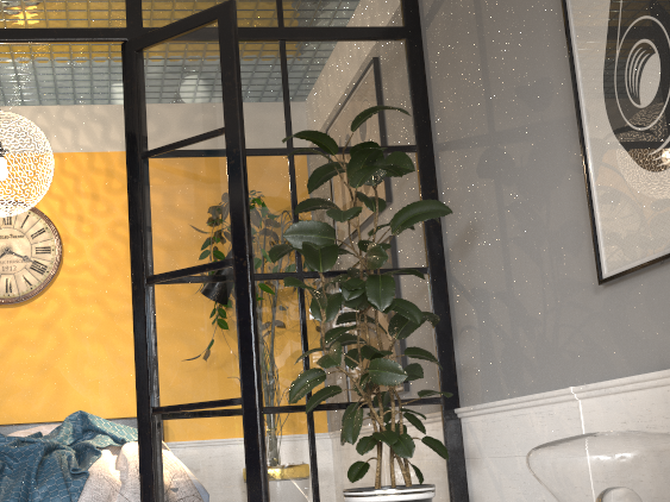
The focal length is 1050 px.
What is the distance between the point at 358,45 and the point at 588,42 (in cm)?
175

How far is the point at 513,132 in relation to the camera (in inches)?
157

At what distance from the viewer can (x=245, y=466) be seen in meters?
4.03

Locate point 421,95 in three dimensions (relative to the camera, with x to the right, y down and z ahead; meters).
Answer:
(0.40, -0.72, 4.94)

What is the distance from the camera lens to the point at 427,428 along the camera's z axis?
463 centimetres

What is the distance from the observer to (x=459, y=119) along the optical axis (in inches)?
179

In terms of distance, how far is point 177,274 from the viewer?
4.35 meters

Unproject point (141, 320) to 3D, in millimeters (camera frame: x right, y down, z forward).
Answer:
(-825, 296, 4426)

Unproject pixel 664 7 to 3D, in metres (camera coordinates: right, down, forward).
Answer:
(0.88, -0.65, 2.91)

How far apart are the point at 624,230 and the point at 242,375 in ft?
5.30

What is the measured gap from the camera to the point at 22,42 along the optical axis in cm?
459

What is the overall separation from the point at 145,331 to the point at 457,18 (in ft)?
6.14

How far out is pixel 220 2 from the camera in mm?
4830

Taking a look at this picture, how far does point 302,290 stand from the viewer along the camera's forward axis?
4623 mm

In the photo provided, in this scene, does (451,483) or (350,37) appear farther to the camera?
(350,37)

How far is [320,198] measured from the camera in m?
4.28

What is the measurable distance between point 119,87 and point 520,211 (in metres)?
3.87

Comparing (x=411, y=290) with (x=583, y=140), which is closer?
(x=583, y=140)

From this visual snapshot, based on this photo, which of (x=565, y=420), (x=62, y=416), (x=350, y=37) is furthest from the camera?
(x=62, y=416)

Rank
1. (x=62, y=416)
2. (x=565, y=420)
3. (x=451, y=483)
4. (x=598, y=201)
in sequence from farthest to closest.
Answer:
(x=62, y=416) → (x=451, y=483) → (x=565, y=420) → (x=598, y=201)

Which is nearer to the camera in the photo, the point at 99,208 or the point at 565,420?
the point at 565,420

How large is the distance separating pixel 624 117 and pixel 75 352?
471 centimetres

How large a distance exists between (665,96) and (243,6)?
243 cm
